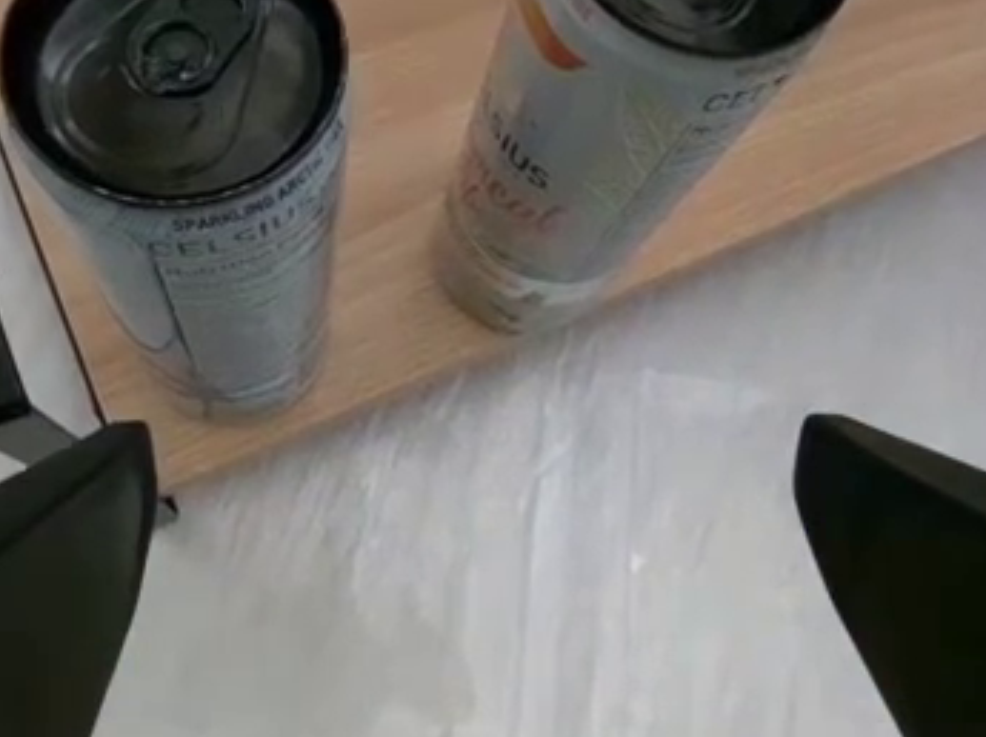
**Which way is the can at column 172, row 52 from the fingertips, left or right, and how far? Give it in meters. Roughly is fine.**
left: 0.04

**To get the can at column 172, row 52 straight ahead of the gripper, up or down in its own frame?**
up

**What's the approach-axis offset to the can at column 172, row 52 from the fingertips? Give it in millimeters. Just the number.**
58

